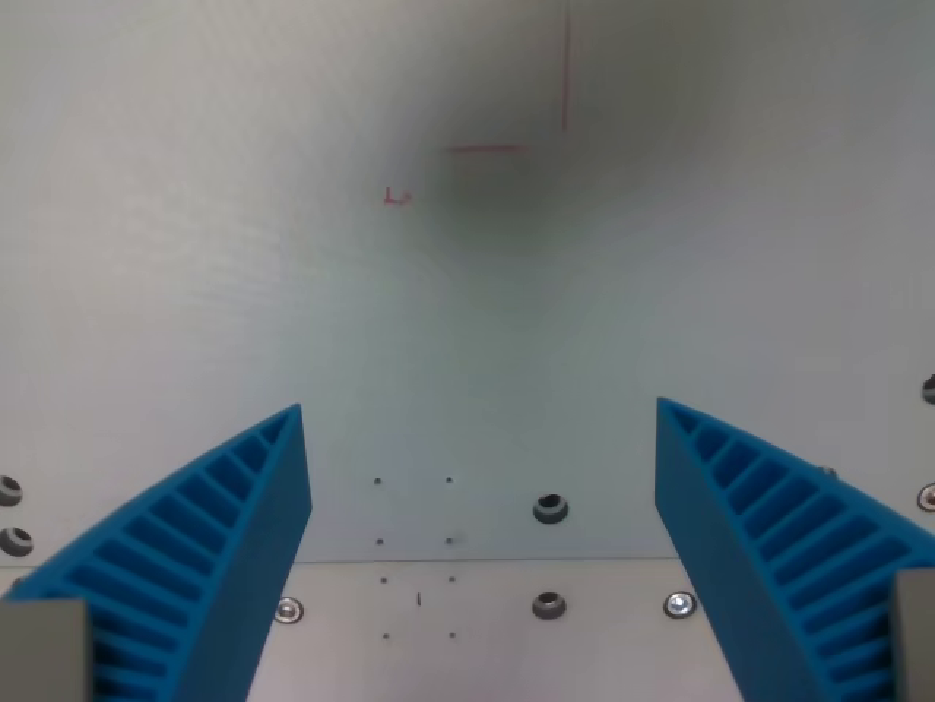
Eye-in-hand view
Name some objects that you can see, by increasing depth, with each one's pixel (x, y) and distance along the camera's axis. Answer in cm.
black rubber grommet: [548, 509]; 46.4 cm
silver metal screw: [289, 610]; 48.2 cm
silver metal screw: [680, 604]; 48.4 cm
black rubber grommet: [548, 606]; 48.5 cm

